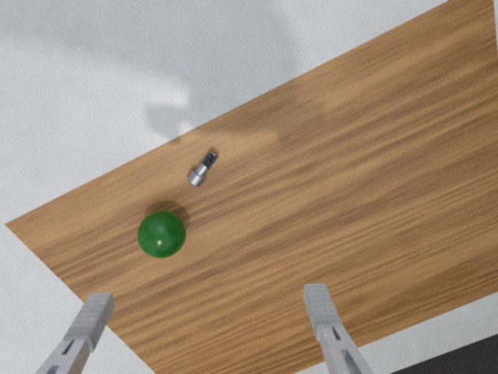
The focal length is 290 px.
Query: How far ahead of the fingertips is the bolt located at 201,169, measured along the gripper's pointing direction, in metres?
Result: 0.149 m.
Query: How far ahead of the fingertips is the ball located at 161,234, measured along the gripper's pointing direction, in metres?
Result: 0.122 m.
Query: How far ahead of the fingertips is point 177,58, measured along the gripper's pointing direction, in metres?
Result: 0.161 m.
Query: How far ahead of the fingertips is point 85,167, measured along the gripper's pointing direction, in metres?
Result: 0.158 m.
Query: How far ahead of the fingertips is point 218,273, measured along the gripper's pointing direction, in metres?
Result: 0.164 m.
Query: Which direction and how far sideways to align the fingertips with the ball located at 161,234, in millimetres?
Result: 51 mm to the left.
